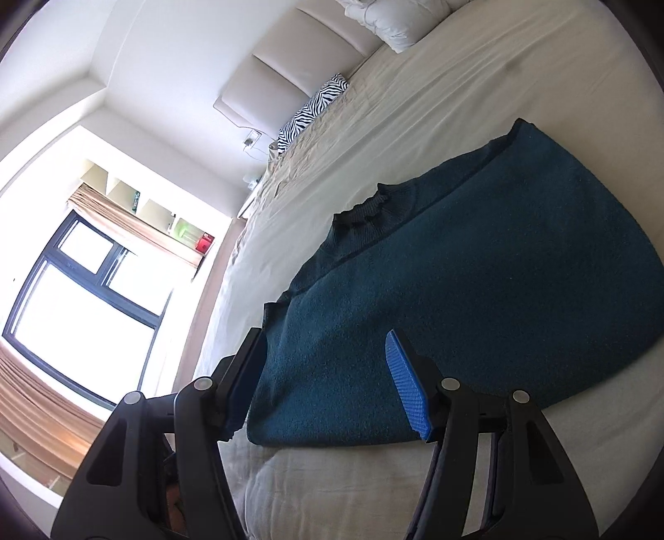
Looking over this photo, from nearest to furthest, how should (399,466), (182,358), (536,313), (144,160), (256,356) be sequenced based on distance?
(256,356)
(536,313)
(399,466)
(182,358)
(144,160)

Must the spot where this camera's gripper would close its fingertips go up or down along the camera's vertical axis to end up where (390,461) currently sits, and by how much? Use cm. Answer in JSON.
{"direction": "down", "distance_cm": 12.3}

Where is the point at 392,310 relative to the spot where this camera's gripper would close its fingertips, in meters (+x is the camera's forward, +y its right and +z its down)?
(0.105, 0.061, 0.004)

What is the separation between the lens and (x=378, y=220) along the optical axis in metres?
0.338

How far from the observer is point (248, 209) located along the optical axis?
195.8 cm

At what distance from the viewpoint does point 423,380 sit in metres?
0.077

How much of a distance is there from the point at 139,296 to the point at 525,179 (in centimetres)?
283.7

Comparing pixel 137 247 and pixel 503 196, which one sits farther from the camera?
pixel 137 247

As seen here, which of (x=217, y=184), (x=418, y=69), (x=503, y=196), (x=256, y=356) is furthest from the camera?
(x=217, y=184)

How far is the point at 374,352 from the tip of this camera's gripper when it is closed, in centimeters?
11.9

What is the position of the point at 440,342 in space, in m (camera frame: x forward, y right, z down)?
(0.180, 0.088, 0.058)

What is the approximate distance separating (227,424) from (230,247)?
1.949 m

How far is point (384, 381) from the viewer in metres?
0.206

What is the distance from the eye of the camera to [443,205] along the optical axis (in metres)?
0.244

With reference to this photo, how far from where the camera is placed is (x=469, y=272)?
0.183 metres

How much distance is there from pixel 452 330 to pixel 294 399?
0.688ft

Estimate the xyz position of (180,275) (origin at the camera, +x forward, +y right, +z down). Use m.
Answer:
(2.379, -1.526, 0.089)

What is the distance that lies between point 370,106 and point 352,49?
0.960 metres

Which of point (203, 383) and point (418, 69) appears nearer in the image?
point (203, 383)

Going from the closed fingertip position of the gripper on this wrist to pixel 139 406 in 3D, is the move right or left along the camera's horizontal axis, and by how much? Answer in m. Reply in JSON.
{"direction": "left", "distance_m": 0.061}

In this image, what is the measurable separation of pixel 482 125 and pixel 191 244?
266.1cm

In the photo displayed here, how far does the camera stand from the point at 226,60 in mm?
1287

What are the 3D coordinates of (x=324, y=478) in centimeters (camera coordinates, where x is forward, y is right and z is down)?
(19.4, -0.2, 21.3)

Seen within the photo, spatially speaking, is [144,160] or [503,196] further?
[144,160]

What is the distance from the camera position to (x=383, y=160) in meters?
0.430

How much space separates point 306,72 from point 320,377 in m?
1.668

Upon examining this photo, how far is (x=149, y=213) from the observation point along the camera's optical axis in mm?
2139
